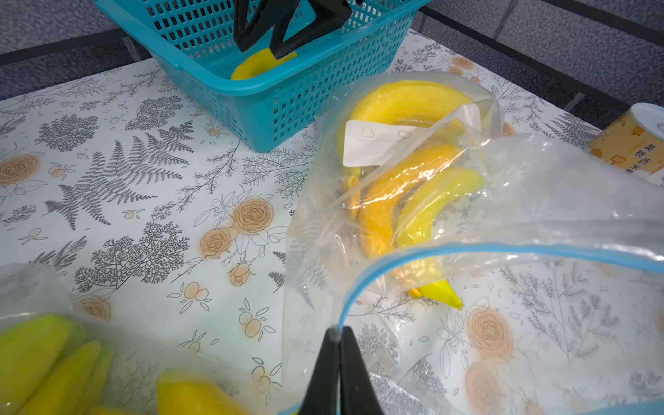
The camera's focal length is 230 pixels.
Measured sideways from the fingers, the position of the yellow banana @ column 58, row 404 is 6 inches left.
From the end effector fingertips to the basket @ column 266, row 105 it is 8 inches.
The camera's distance to the yellow banana @ column 58, row 404 comes out to 5 inches.
